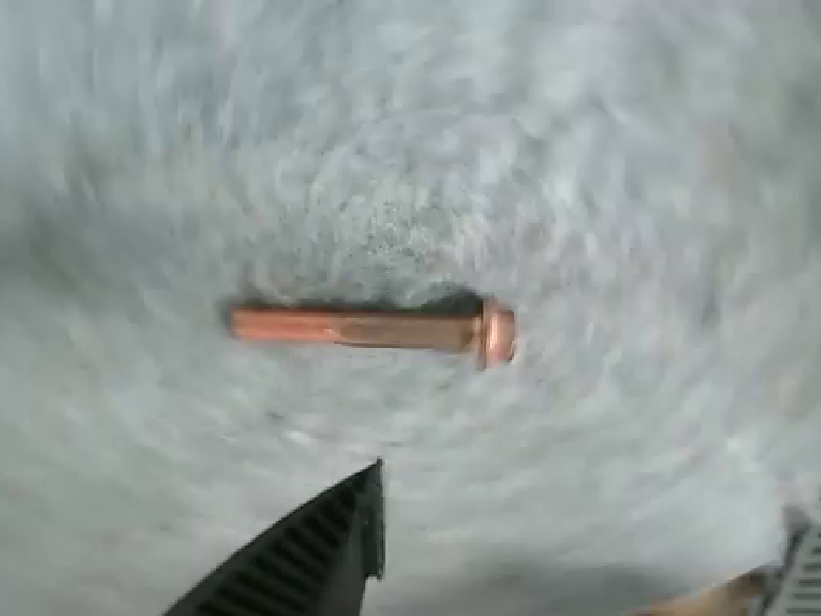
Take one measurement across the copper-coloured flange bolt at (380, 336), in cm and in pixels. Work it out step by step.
Real size ≈ 6.7 cm
Opposite edges: (268, 341), (515, 332)
Apparent size = √((515 - 268)² + (341 - 332)²) = 247 px
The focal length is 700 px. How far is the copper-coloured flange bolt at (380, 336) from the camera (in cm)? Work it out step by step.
Depth = focal length · real size / apparent size = 700 · 6.7 / 247 = 19.0 cm
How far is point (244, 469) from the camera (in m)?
0.211
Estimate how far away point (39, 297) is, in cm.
18.3
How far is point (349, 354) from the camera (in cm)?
19.3
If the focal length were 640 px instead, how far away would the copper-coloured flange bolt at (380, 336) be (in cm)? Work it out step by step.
Depth = focal length · real size / apparent size = 640 · 6.7 / 247 = 17.4 cm
